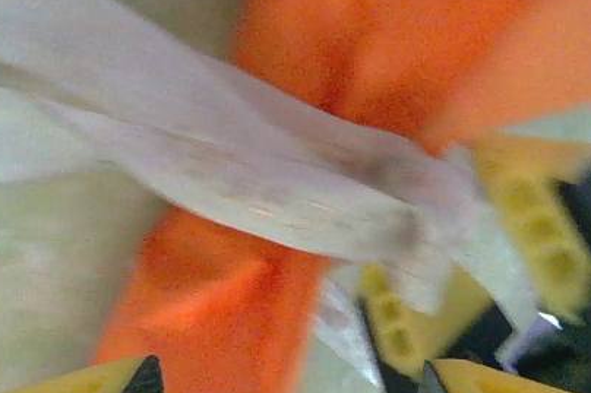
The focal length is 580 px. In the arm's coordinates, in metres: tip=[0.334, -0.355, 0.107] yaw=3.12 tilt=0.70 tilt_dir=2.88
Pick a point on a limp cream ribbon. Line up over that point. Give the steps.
Limp cream ribbon: pixel (227, 146)
Spot straight below the gripper: (76, 120)
Offset right in the picture ≈ 0.022 m
Offset up in the picture ≈ 0.004 m
Picture right, in the arm's axes = (cos(yaw), sin(yaw)) = (cos(3.12), sin(3.12)) = (-1.000, 0.022)
Picture up, in the arm's axes = (-sin(yaw), cos(yaw)) = (-0.022, -1.000)
Move = offset right * picture right + offset up * picture up = 0.022 * (-1.000, 0.022) + 0.004 * (-0.022, -1.000) = (-0.022, -0.004) m
Target = tip + move = (0.334, -0.355) + (-0.022, -0.004) = (0.312, -0.359) m
Distance to move = sqrt((-0.022)^2 + (-0.004)^2) = 0.022 m
Lined up already (within 0.02 m)? 0.022 >= 0.02, so no
